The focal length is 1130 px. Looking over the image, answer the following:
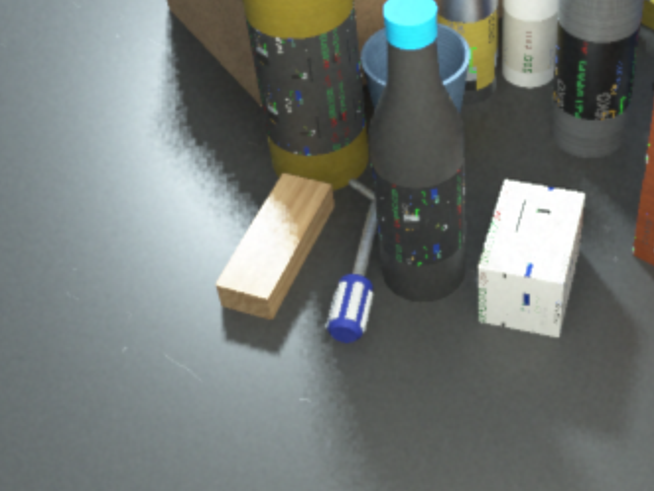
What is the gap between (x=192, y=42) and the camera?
100.1 cm

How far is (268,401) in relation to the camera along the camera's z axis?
0.75 m

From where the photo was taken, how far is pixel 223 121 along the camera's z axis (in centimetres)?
93.0

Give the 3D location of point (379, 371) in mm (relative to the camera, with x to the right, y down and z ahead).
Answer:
(35, 83, 754)

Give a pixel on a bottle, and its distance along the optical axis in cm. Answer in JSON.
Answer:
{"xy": [530, 18], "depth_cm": 86.9}

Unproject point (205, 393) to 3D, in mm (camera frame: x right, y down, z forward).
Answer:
(-79, 96, 758)

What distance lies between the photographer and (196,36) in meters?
1.00

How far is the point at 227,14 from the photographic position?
35.48 inches

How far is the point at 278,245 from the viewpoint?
0.80 metres

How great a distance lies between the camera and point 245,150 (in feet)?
2.97

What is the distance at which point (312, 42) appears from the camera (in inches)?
29.80
